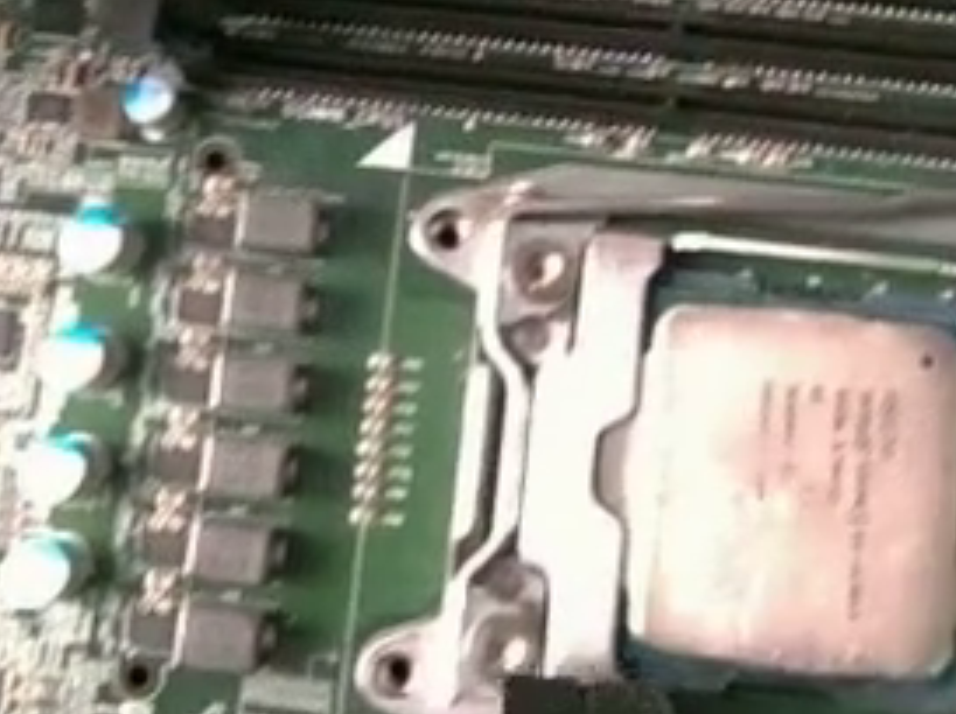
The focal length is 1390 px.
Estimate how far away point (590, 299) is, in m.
0.17
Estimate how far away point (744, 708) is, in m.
0.17
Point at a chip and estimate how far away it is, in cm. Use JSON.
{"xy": [800, 439], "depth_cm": 16.8}
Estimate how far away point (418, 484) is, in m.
0.18
